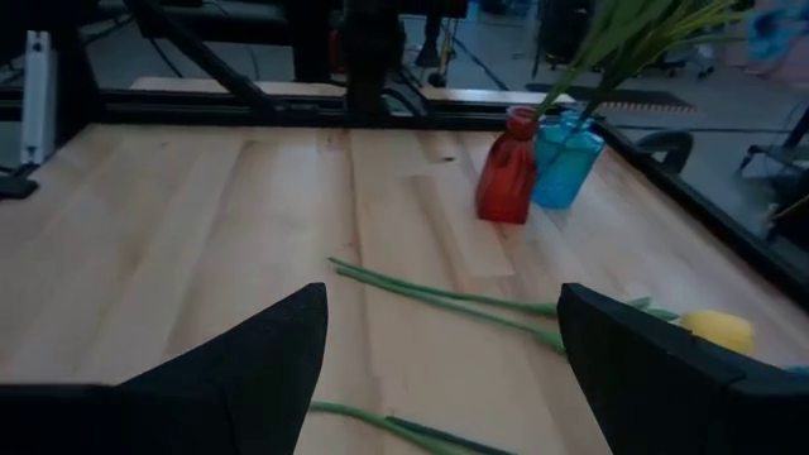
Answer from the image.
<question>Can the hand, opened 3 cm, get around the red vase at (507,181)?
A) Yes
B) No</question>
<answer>B)</answer>
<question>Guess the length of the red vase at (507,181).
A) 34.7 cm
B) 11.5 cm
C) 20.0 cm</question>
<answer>B)</answer>
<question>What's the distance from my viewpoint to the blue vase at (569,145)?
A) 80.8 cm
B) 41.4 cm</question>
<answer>B)</answer>
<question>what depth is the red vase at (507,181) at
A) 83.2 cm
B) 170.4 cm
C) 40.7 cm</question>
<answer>C)</answer>
